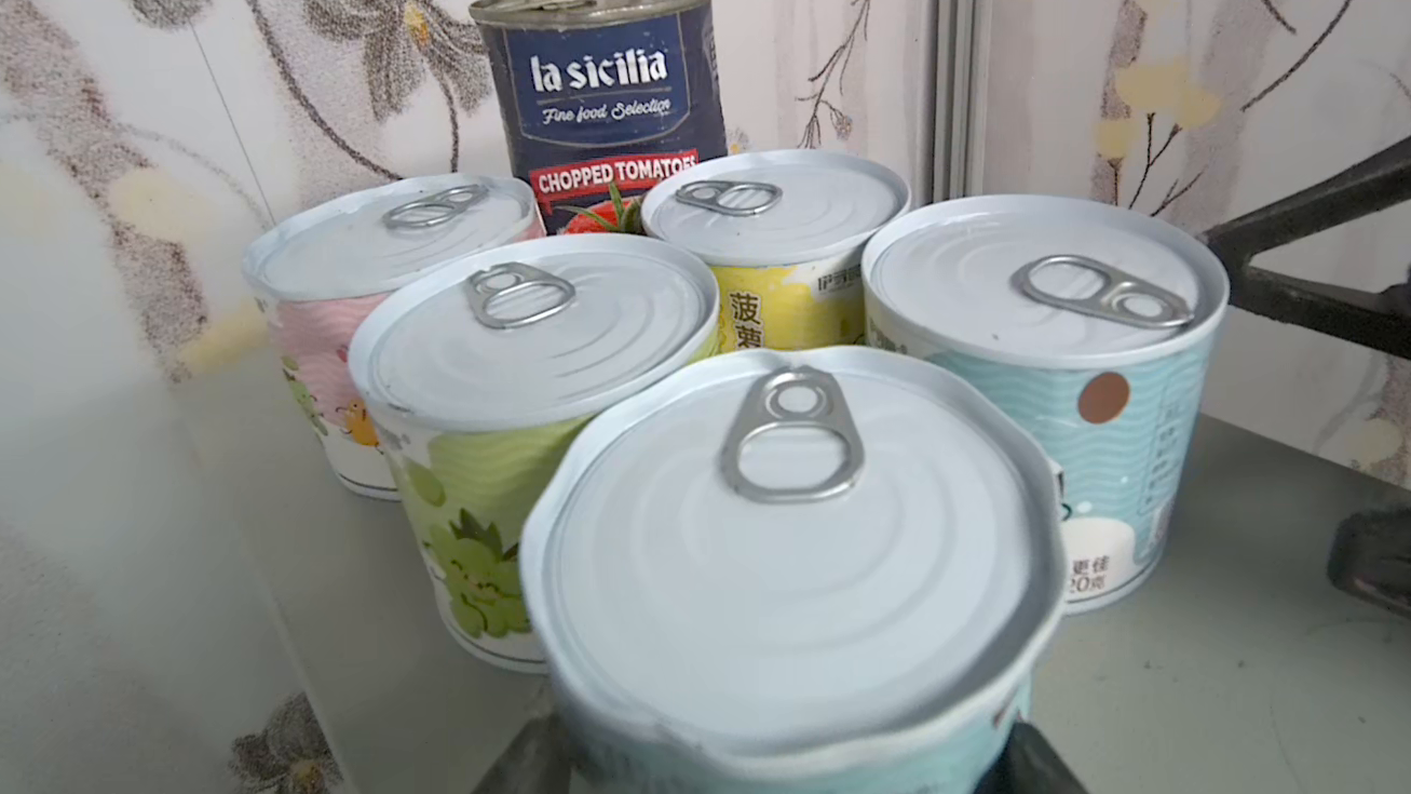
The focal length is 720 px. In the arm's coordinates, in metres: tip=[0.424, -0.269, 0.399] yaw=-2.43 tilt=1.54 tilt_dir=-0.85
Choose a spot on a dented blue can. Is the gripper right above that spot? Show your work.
Dented blue can: at (788, 542)
Spot straight below the gripper: (776, 747)
Error right in the picture ≈ 0.004 m
Error up in the picture ≈ 0.006 m
Picture right, in the arm's axes = (cos(yaw), sin(yaw)) = (cos(-2.43), sin(-2.43)) = (-0.757, -0.653)
Picture up, in the arm's axes = (-sin(yaw), cos(yaw)) = (0.653, -0.757)
Move = error right × picture right + error up × picture up = 0.004 × (-0.757, -0.653) + 0.006 × (0.653, -0.757) = (0.001, -0.007) m
Target = tip + move = (0.424, -0.269) + (0.001, -0.007) = (0.425, -0.276) m
Distance to move = √(0.001² + (-0.007)²) = 0.007 m
Lined up (within 0.02 m)? 0.007 < 0.02, so yes
